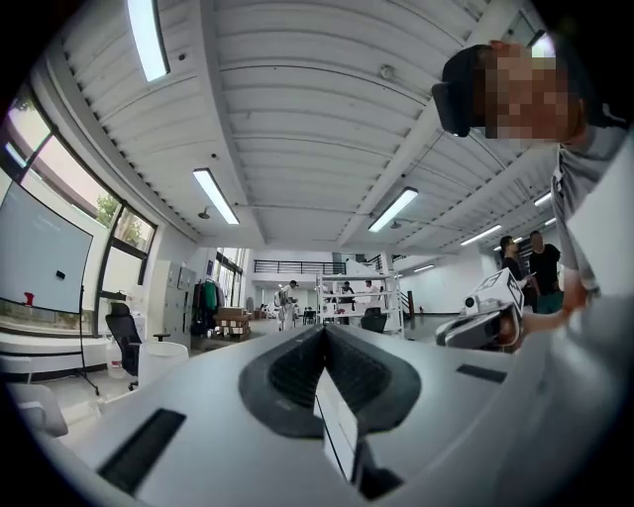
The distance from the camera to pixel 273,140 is 1.380 meters.
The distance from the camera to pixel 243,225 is 3.083 meters.
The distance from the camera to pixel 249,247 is 3.640 meters.
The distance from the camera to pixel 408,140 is 1.277 meters.
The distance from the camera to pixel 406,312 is 5.090 meters.
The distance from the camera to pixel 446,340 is 0.132 meters.
